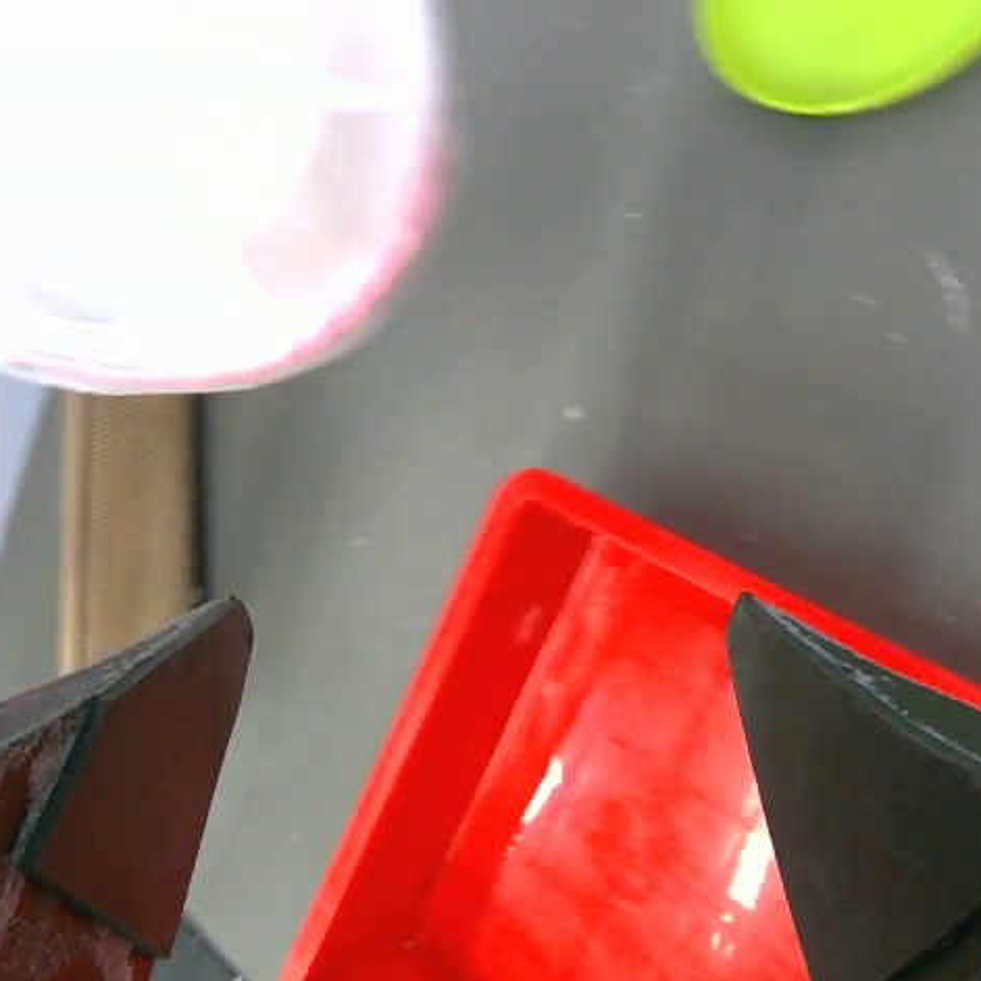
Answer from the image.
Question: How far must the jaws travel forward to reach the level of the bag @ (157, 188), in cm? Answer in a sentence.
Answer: Ignoring sideways offset, the bag @ (157, 188) is ahead of the fingertips along the gripper's pointing direction by 11 cm.

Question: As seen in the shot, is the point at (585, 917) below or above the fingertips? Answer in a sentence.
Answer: The point at (585, 917) appears below the fingertips in the shot.

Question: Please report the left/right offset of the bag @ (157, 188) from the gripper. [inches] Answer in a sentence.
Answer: Measured left/right from the fingertips, the bag @ (157, 188) sits 3 in left.

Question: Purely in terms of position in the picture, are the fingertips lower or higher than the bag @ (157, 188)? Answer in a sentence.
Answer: The fingertips are lower in the picture.

